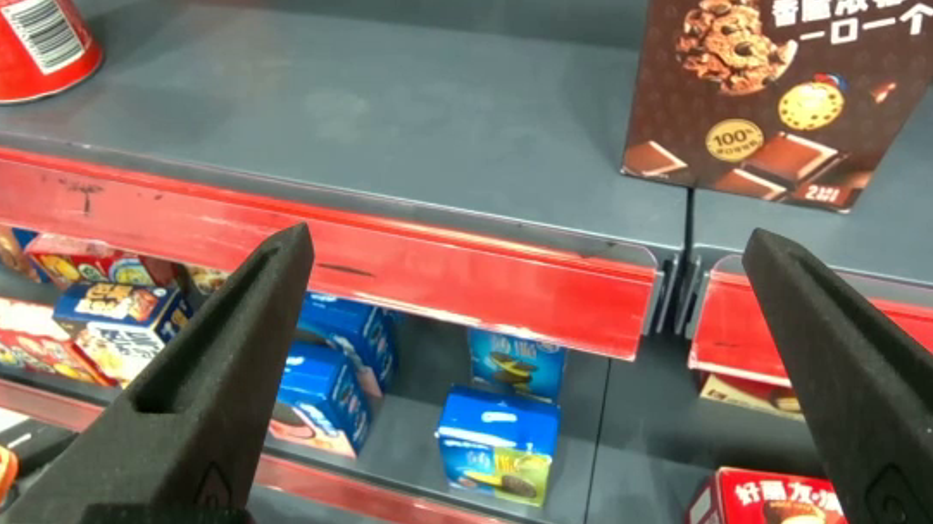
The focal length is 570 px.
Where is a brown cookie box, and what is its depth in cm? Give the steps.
Location: (799, 64)
Edges: (645, 37), (929, 82)
Size in pixels = √((929 - 645)² + (82 - 37)²) = 288 px
Actual size ≈ 8.8 cm
Depth = focal length × actual size / size in pixels = 570 × 8.8 / 288 = 17.4 cm
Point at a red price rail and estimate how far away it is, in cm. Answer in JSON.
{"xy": [459, 235], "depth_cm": 22.8}
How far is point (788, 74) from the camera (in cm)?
18.3
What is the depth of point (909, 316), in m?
0.197
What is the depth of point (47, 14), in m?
0.279
